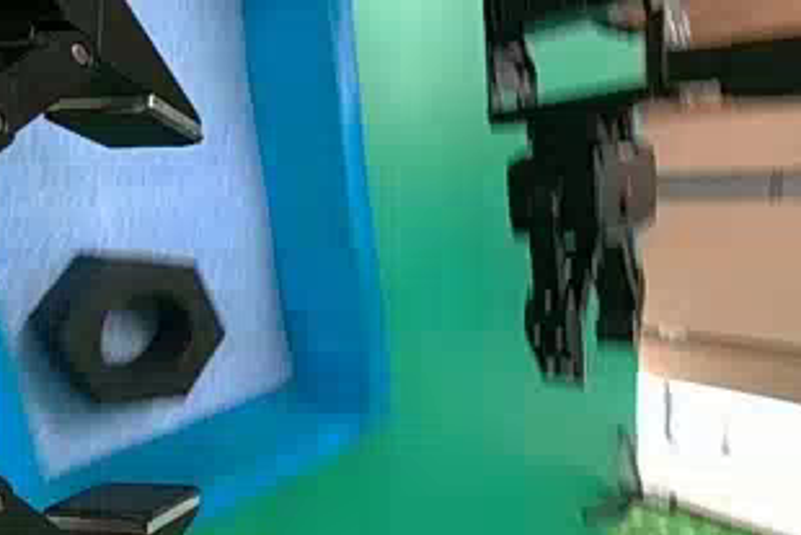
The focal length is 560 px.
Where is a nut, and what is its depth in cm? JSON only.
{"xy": [169, 370], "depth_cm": 35.7}
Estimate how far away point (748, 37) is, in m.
0.236
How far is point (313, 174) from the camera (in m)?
0.390
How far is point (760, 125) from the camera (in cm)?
213.2
